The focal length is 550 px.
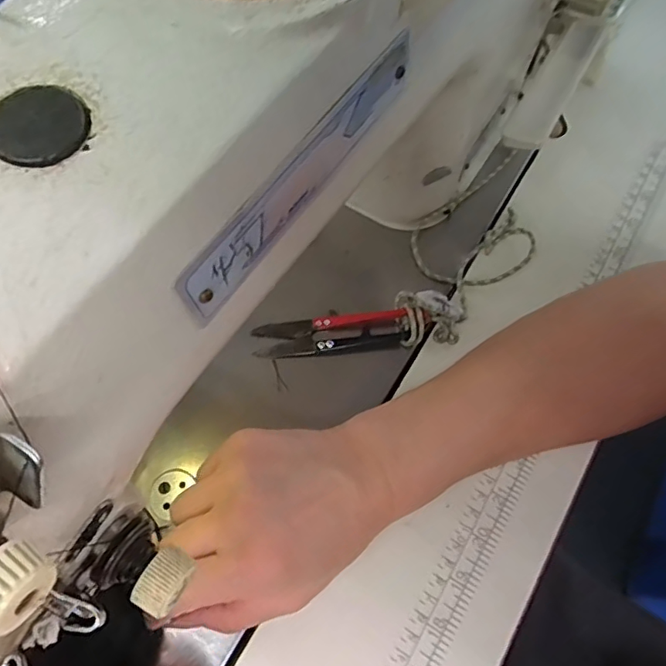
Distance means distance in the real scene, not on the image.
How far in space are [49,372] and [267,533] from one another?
150mm

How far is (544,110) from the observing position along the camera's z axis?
1.035ft

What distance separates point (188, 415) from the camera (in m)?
0.32

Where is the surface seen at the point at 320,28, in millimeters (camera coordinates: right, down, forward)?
(-3, -75, 137)

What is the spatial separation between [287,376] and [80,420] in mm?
204

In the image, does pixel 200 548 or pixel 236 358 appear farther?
pixel 236 358

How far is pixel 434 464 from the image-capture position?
0.909ft

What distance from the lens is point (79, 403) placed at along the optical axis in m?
0.12

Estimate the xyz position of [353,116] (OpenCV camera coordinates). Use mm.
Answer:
(6, -63, 161)

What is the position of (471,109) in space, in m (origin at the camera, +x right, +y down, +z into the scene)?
(0.075, -0.121, 0.300)

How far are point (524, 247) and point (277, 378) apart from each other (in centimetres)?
18.3

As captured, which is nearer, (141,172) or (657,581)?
(141,172)

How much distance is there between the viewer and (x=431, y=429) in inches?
11.10

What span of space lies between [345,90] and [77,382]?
104 mm

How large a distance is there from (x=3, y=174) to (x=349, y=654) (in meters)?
0.27

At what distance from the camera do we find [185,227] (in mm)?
127

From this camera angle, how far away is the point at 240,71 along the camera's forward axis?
13.0 cm

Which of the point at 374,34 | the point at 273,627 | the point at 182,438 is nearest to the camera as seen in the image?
the point at 374,34

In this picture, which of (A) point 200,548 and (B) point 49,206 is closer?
(B) point 49,206

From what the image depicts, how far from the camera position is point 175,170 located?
0.402 feet

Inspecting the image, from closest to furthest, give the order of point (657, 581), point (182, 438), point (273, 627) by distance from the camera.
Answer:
point (273, 627) → point (182, 438) → point (657, 581)

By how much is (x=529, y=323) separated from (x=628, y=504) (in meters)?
0.73

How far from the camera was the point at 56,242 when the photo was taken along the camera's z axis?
0.372 feet
